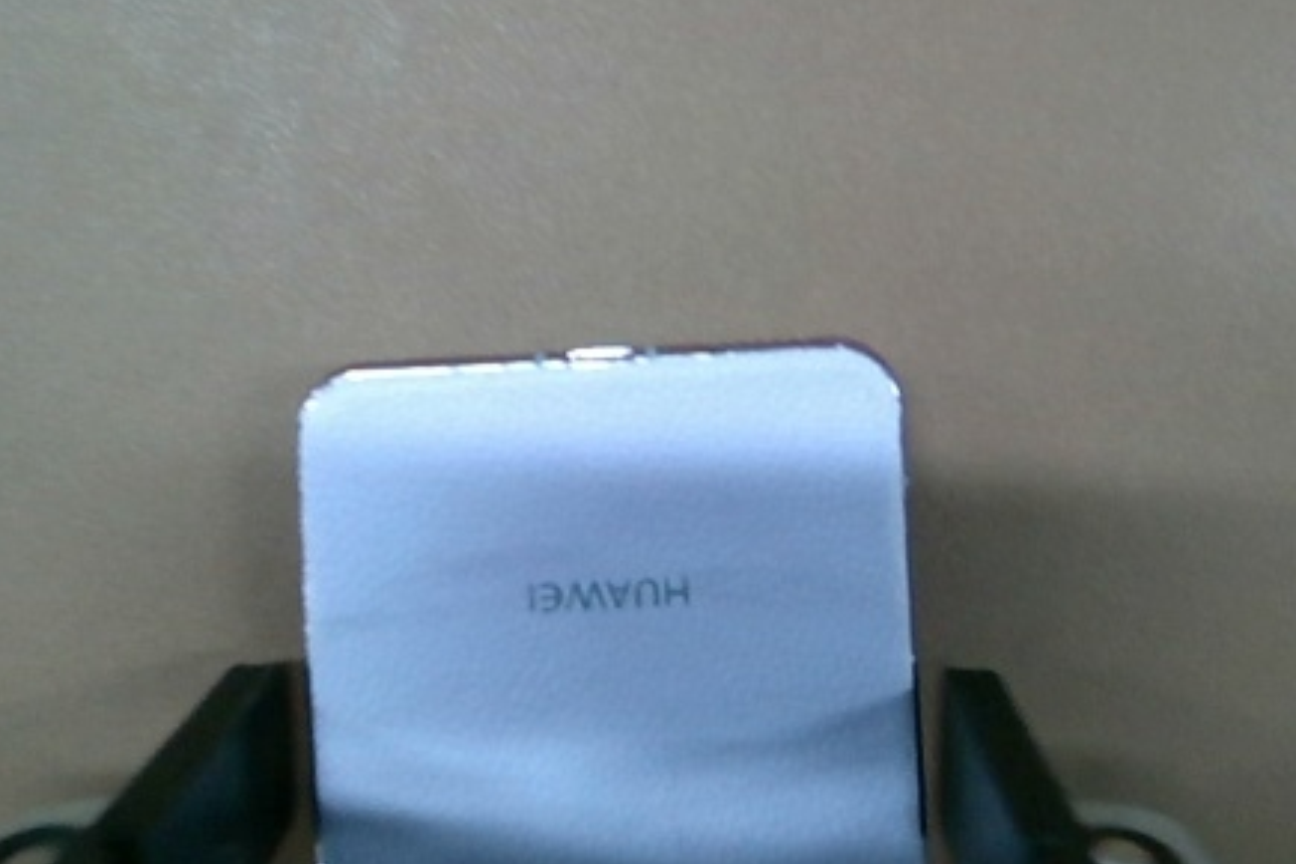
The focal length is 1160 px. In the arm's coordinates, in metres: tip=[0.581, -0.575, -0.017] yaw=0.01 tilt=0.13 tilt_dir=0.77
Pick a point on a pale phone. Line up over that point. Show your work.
Pale phone: at (609, 653)
Going straight down, the gripper lands at: (616, 699)
Error right in the picture ~ -0.002 m
Error up in the picture ~ 0.018 m
Picture right, in the arm's axes = (cos(yaw), sin(yaw)) = (cos(0.01), sin(0.01)) = (1.000, 0.010)
Picture up, in the arm's axes = (-sin(yaw), cos(yaw)) = (-0.010, 1.000)
Move = error right * picture right + error up * picture up = -0.002 * (1.000, 0.010) + 0.018 * (-0.010, 1.000) = (-0.002, 0.018) m
New position = tip + move = (0.581, -0.575) + (-0.002, 0.018) = (0.579, -0.557) m
Distance to move = sqrt((-0.002)**2 + 0.018**2) = 0.018 m
Lined up before moving (within 0.02 m)? 0.018 < 0.02, so yes
